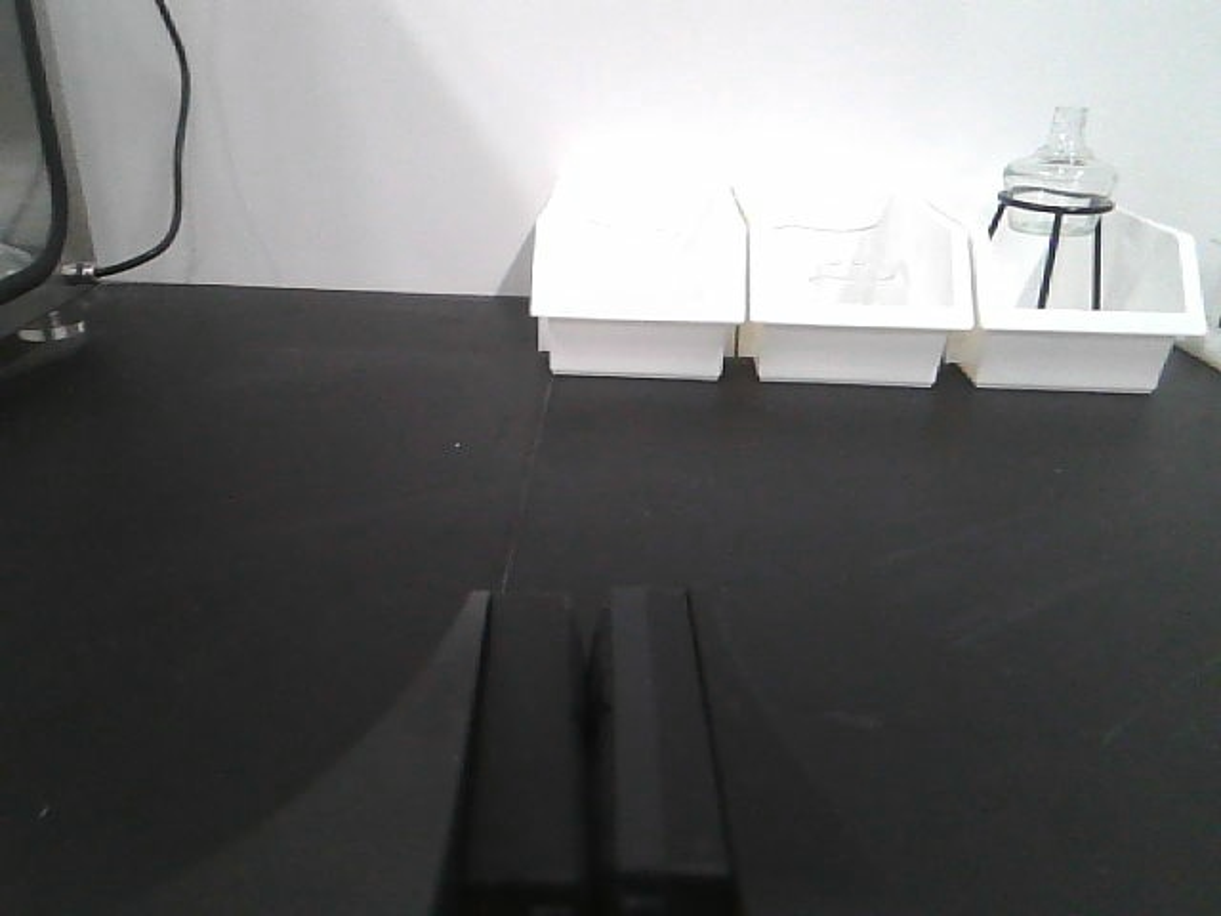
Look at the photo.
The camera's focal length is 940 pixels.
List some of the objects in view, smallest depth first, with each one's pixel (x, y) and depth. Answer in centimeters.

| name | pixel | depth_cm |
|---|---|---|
| black metal ring stand | [1096, 205] | 68.6 |
| clear glass bottle | [1065, 163] | 69.2 |
| white plastic bin | [1151, 298] | 70.1 |
| white plastic bin | [851, 287] | 70.1 |
| white plastic bin | [632, 275] | 73.1 |

